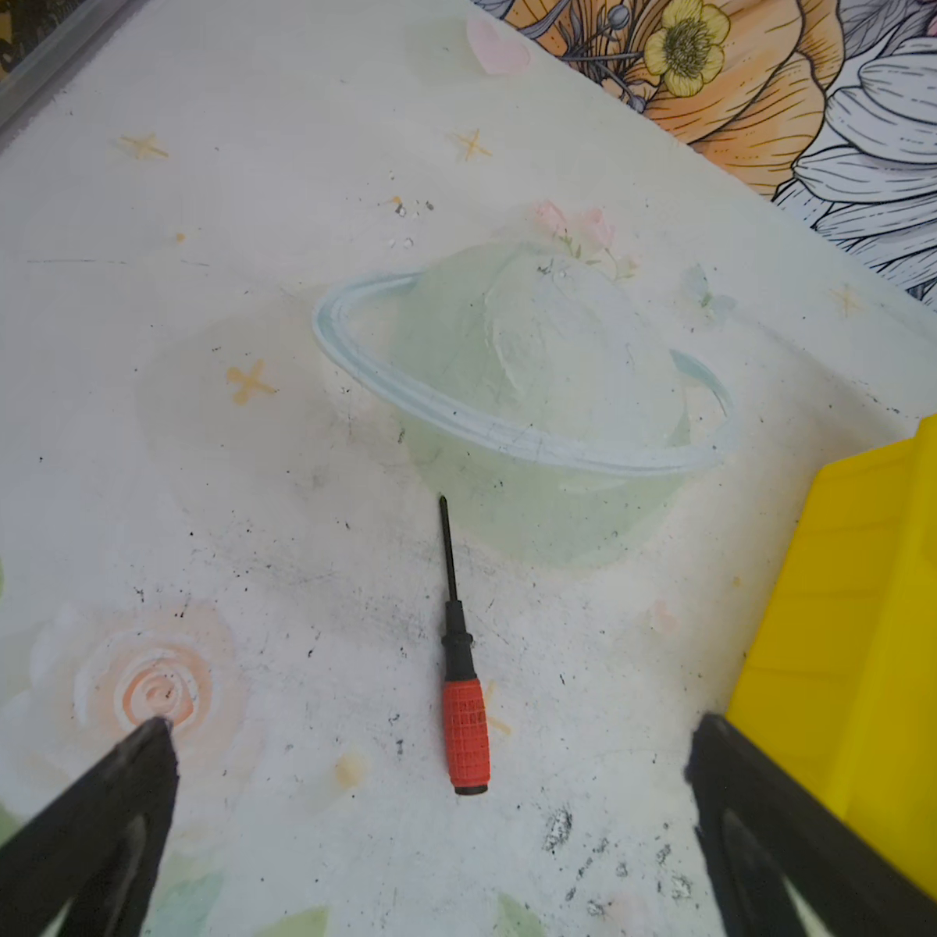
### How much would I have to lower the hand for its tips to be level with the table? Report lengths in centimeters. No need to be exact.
15

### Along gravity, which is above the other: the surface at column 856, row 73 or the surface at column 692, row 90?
surface at column 856, row 73

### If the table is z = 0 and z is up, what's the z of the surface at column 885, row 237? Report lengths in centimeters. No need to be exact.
2

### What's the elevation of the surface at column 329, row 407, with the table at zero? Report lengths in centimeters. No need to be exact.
0

